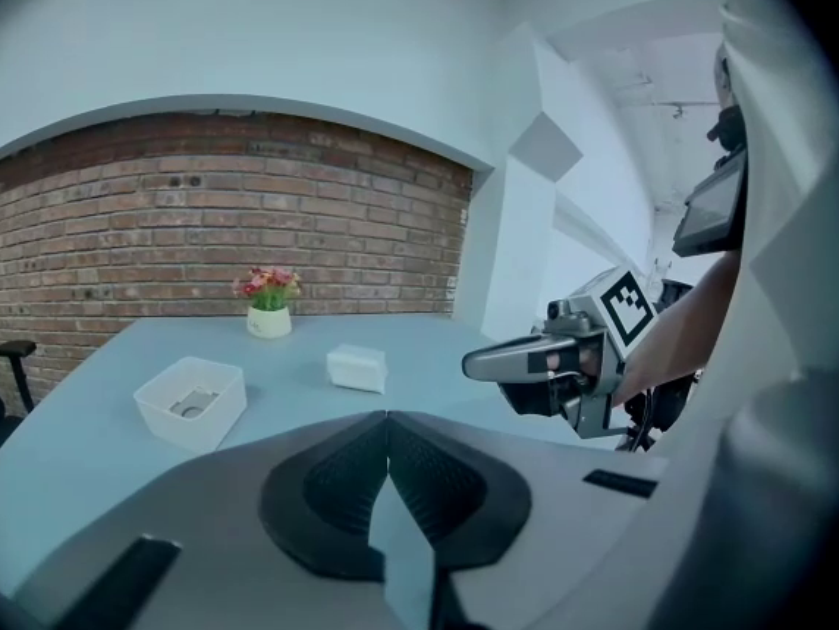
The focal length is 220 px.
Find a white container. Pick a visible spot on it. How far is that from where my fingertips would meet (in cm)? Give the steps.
Where the fingertips would meet: pixel (404, 405), depth ~ 11.0 cm
White container: pixel (354, 367), depth ~ 38.2 cm
Forward = object depth - fingertip depth = 38.2 - 11.0 = 27.2 cm
Right of the fingertips ~ -7.1 cm
Down from the fingertips ~ 6.1 cm
Distance = sqrt(forward**2 + right**2 + down**2) = sqrt(27.2**2 + (-7.1)**2 + 6.1**2) = 28.8 cm
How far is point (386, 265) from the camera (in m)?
0.849
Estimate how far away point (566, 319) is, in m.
0.185
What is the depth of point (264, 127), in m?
0.537
